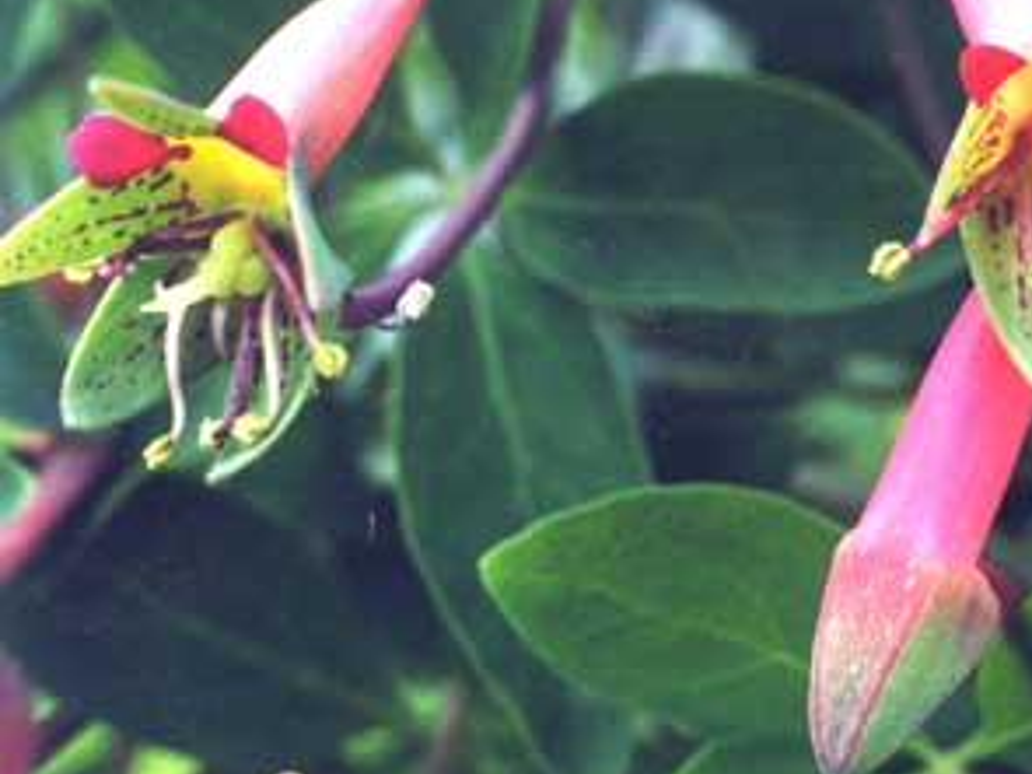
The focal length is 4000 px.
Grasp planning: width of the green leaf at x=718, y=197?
1.7 centimetres
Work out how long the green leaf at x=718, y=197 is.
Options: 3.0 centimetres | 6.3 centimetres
3.0 centimetres
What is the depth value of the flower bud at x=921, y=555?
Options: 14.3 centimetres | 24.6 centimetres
24.6 centimetres
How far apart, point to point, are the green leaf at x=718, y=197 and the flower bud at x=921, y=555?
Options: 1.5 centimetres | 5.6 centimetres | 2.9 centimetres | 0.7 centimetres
5.6 centimetres
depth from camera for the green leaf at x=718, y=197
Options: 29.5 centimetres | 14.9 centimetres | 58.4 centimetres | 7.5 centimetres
29.5 centimetres
